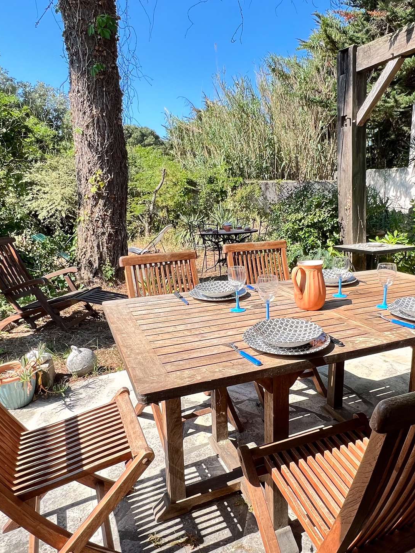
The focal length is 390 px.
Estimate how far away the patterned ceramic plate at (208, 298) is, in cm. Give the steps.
Endpoints: (189, 294), (250, 295)
True size ~ 34.8 cm
Size in pixels = sqrt((250 - 189)**2 + (295 - 294)**2) = 61 px
Distance = focal length * true size / size in pixels = 390 * 34.8 / 61 = 222.5 cm
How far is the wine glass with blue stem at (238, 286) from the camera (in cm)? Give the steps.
Endpoints: (237, 265), (237, 312)
True size ~ 24.8 cm
Size in pixels = 312 - 265 = 47 px
Distance = focal length * true size / size in pixels = 390 * 24.8 / 47 = 205.8 cm
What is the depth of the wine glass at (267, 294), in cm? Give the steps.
Endpoints: (276, 275), (266, 319)
True size ~ 22.1 cm
Size in pixels = sqrt((276 - 266)**2 + (319 - 275)**2) = 45 px
Distance = focal length * true size / size in pixels = 390 * 22.1 / 45 = 191.5 cm
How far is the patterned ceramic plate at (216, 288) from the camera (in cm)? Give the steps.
Endpoints: (193, 289), (244, 289)
True size ~ 29.4 cm
Size in pixels = 244 - 193 = 51 px
Distance = focal length * true size / size in pixels = 390 * 29.4 / 51 = 224.8 cm
